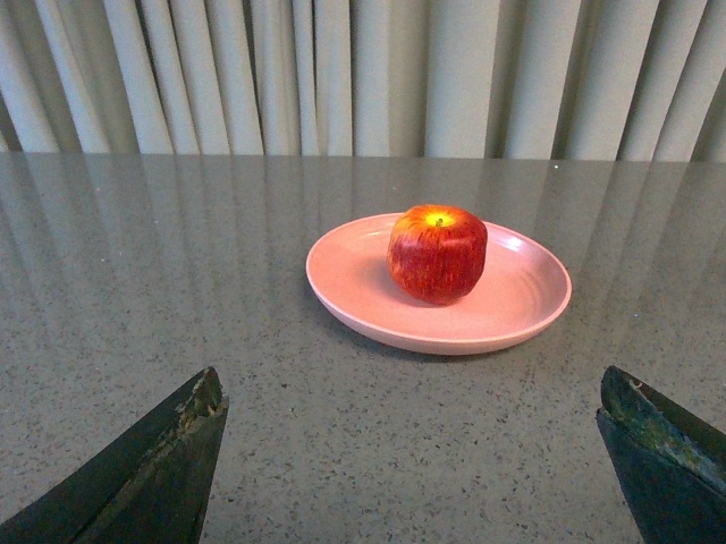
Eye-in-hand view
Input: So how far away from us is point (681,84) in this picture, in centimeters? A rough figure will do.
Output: 66 centimeters
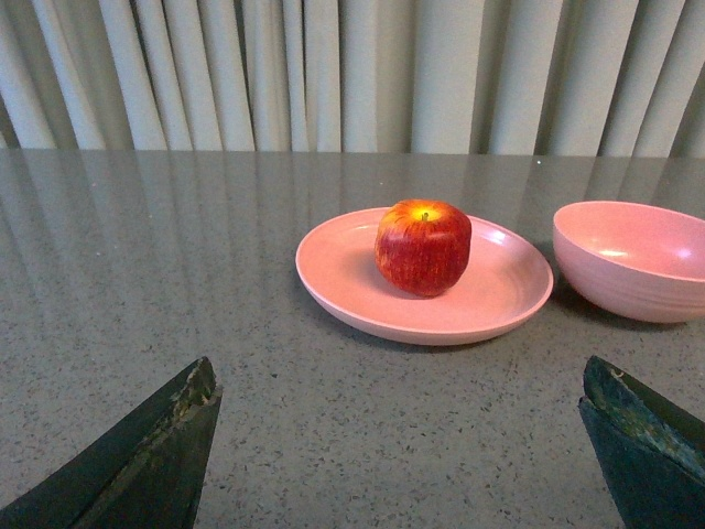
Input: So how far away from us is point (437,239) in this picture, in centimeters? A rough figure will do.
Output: 30 centimeters
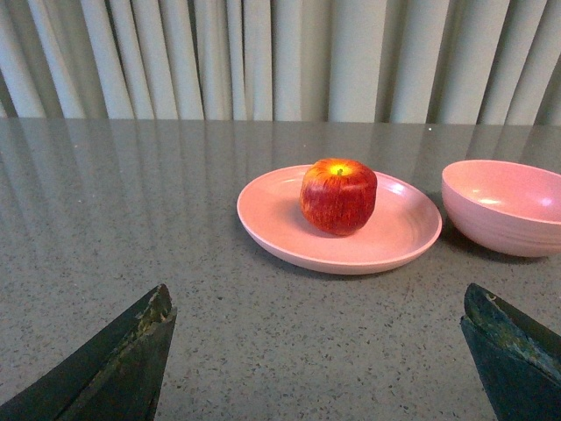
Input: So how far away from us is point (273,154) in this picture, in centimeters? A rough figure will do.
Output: 55 centimeters
